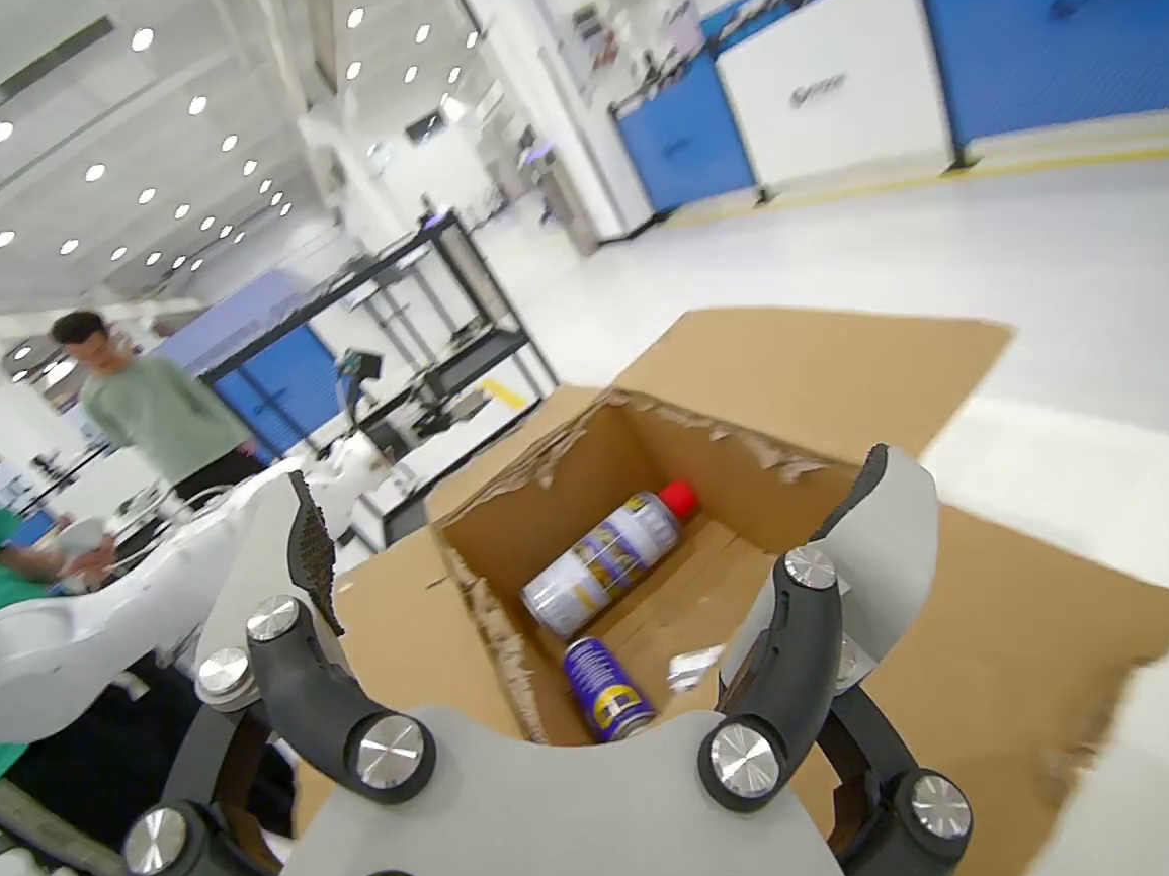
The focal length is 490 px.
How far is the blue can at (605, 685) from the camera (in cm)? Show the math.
True size ~ 4.4 cm
Edges: (578, 706), (626, 671)
Size in the image = sqrt((626 - 578)**2 + (706 - 671)**2) = 59 px
Distance from the camera = focal length * true size / size in the image = 490 * 4.4 / 59 = 36.5 cm
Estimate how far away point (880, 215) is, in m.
2.415
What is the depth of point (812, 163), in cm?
309.1
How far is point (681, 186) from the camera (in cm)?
422.6
